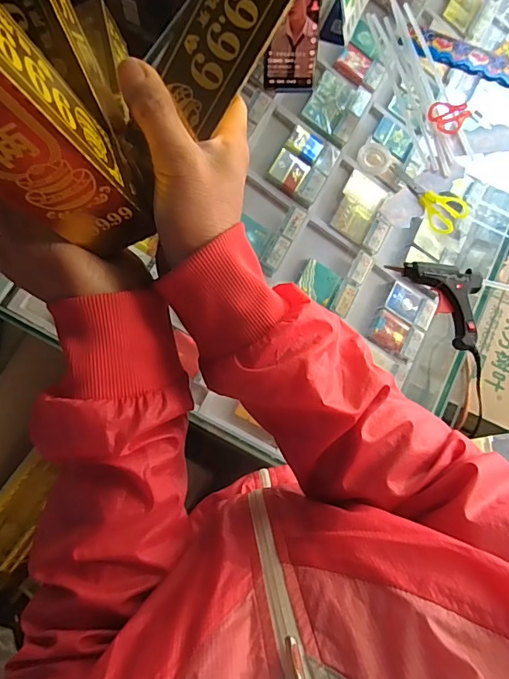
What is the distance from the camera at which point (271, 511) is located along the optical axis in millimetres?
308

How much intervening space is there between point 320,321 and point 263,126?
0.573m

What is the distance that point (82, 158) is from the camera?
190 millimetres

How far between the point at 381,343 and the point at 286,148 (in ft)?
1.173

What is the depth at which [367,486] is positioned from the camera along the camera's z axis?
274 millimetres

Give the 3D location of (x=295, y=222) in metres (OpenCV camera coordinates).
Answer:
(0.066, -0.186, 0.711)

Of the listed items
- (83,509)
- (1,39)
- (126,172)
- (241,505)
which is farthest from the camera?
(241,505)

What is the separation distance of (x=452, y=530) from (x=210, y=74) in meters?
0.278

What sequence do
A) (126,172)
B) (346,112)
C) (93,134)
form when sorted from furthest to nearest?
(346,112)
(126,172)
(93,134)

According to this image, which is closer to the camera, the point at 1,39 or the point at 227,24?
the point at 1,39

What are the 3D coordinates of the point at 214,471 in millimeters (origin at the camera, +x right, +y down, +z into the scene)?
(-105, 349, 1182)

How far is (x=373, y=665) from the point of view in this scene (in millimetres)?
185

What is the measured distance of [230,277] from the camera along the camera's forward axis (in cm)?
24.6

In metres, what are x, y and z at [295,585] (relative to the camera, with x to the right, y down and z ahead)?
(0.022, 0.129, 0.235)

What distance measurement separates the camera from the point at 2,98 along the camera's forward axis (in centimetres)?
15.2

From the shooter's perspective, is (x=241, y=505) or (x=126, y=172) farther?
(x=241, y=505)

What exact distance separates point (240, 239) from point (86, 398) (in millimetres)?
124

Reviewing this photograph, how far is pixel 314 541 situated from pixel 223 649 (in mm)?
75

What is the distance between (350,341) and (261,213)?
461mm

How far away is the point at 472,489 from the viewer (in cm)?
26.1

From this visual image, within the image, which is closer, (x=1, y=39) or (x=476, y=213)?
(x=1, y=39)

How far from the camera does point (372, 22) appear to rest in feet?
2.332

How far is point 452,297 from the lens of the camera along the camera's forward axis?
55.7 cm
